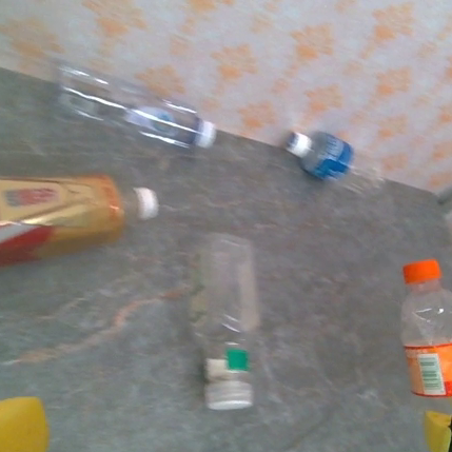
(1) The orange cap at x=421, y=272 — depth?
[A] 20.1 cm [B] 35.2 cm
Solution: [B] 35.2 cm
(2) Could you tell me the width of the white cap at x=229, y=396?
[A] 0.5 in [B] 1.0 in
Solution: [B] 1.0 in
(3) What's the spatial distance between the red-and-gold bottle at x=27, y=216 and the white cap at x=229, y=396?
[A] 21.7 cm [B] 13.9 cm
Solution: [A] 21.7 cm
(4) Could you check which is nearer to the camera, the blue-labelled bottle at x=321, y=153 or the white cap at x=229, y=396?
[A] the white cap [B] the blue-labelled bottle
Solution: [A] the white cap
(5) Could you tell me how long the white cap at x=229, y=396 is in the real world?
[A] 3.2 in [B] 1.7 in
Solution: [B] 1.7 in
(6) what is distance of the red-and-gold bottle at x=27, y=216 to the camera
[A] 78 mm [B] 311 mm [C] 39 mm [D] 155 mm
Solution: [B] 311 mm
